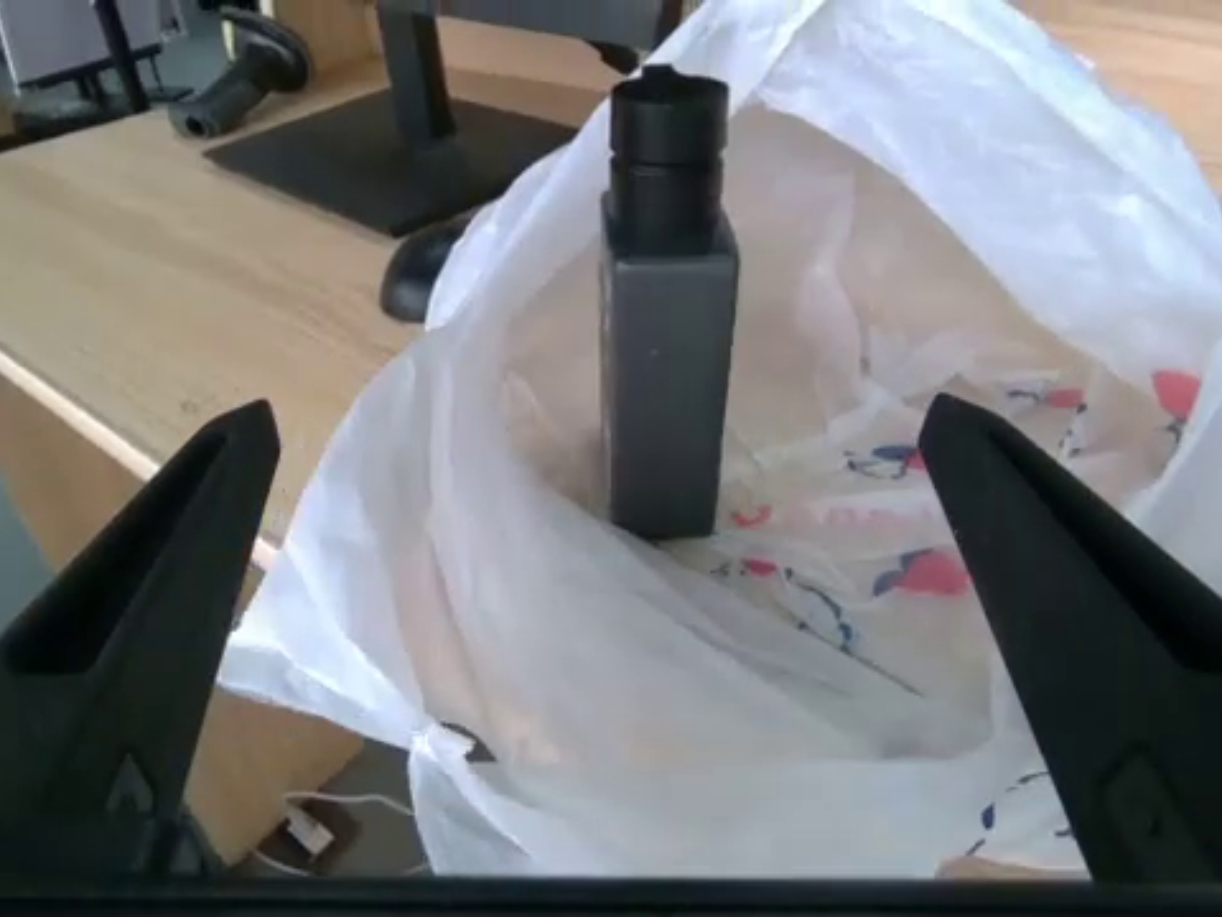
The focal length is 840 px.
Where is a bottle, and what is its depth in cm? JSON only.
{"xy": [668, 332], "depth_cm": 23.0}
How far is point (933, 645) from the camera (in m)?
0.237
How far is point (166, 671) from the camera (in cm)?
8.5
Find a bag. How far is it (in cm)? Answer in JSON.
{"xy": [497, 536], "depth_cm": 22.6}
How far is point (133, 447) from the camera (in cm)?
34.4
